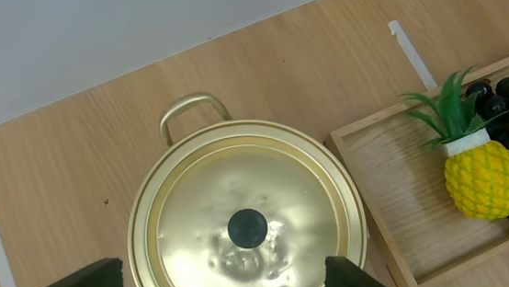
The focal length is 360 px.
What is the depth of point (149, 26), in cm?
31.9
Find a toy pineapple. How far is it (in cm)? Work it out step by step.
Location: (487, 179)
Opposite edges: (440, 97), (506, 216)
Size in pixels = sqrt((506 - 440)^2 + (216 - 97)^2) = 136 px
True size: about 11.0 cm
Depth = focal length * true size / size in pixels = 360 * 11.0 / 136 = 29.1 cm
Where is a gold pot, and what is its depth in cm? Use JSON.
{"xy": [243, 207], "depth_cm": 26.0}
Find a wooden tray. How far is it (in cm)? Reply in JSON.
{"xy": [430, 242], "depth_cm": 32.7}
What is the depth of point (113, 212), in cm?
33.4
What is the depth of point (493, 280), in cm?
33.0
